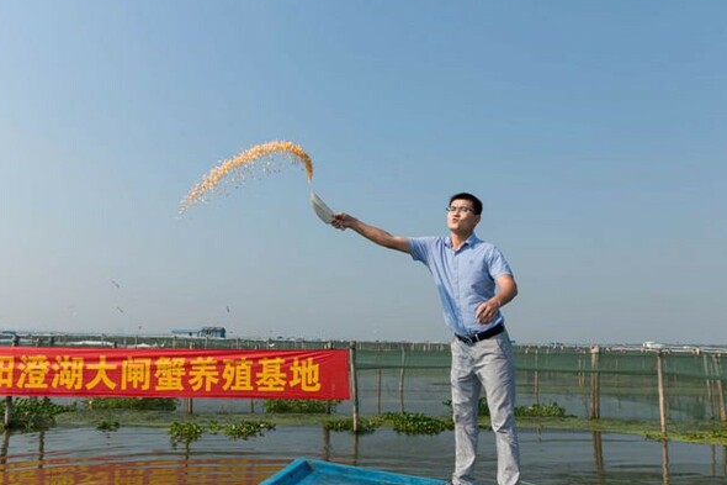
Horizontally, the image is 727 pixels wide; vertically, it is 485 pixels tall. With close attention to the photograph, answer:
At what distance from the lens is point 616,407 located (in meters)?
19.4

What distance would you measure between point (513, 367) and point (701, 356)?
15.2 m

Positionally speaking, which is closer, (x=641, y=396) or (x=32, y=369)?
(x=32, y=369)

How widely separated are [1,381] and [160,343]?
14.4 m

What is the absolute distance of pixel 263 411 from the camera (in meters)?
15.2

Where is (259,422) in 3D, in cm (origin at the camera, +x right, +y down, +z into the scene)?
(-218, 377, 1169)

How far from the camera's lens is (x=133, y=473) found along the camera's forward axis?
7.55 metres

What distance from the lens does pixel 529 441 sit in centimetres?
1087

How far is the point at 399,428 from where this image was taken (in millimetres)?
11637

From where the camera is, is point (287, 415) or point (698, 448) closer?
point (698, 448)

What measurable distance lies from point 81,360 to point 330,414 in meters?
5.77

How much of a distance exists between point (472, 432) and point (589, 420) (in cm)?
1114

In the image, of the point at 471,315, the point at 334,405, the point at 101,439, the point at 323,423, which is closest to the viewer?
the point at 471,315

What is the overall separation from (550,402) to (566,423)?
5.44 meters

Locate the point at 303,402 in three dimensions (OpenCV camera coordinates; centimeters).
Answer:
(-151, 405, 1413)

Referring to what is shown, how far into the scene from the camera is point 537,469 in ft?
27.6

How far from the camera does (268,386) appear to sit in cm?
1104

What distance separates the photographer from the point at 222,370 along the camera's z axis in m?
11.1

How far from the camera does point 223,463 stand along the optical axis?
8283 mm

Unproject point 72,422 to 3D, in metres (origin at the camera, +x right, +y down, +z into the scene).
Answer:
(-6.16, 3.81, 11.75)

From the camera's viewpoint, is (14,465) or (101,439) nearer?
(14,465)

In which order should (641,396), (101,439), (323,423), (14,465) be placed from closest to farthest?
(14,465) < (101,439) < (323,423) < (641,396)

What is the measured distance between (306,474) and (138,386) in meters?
7.48
